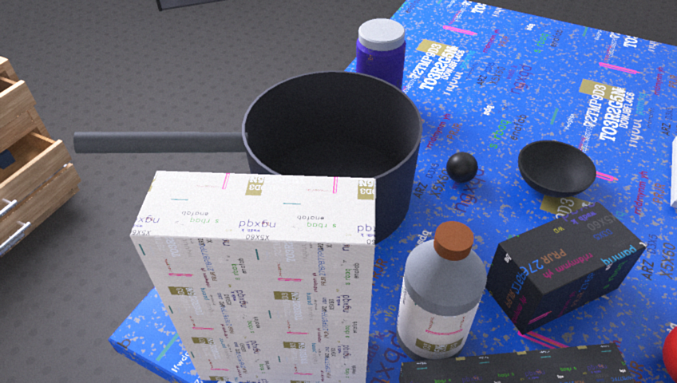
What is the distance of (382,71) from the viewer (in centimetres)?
70.0

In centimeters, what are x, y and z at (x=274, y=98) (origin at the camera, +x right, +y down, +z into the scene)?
(-7.8, -11.3, 63.1)

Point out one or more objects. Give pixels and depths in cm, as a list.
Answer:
- box (561, 266): 48.6 cm
- pot (310, 136): 70.7 cm

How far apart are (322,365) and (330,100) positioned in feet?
1.141

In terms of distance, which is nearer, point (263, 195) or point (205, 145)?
point (263, 195)

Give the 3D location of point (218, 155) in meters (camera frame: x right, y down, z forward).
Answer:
(-0.372, -0.112, 1.601)

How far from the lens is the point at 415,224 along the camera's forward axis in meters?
0.622

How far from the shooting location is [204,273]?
1.174 feet

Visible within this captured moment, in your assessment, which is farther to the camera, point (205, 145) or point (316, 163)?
point (316, 163)

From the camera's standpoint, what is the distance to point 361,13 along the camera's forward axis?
2.191m

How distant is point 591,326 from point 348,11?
6.298 ft

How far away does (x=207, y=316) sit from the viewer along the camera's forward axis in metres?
0.402

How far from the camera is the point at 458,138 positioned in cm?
72.7

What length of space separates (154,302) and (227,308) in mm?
199

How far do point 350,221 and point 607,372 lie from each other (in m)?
0.295

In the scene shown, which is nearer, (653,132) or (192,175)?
(192,175)

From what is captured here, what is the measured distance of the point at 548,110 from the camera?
76.8cm

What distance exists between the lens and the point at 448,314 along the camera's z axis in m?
0.429
